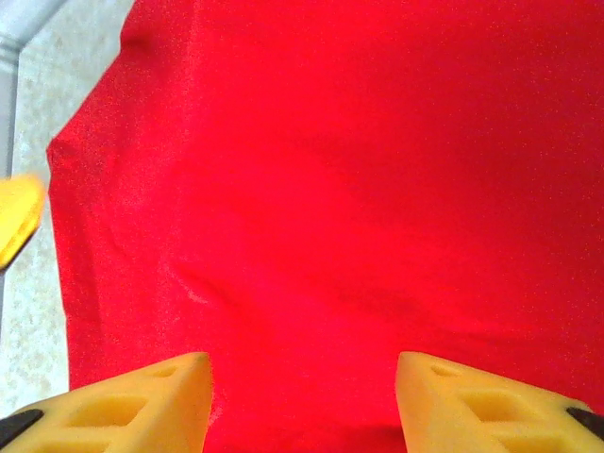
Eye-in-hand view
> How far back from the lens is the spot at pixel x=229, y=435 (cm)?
20.8 centimeters
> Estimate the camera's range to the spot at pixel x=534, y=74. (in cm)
13.6 centimeters
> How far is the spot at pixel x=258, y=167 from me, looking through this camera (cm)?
21.4 centimeters
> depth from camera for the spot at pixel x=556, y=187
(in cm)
13.0 centimeters
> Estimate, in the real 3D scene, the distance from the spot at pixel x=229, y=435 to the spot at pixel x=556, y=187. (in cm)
20.1 centimeters
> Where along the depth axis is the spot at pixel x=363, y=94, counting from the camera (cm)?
17.7 centimeters
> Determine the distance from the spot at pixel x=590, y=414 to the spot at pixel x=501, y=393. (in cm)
1.3 centimeters
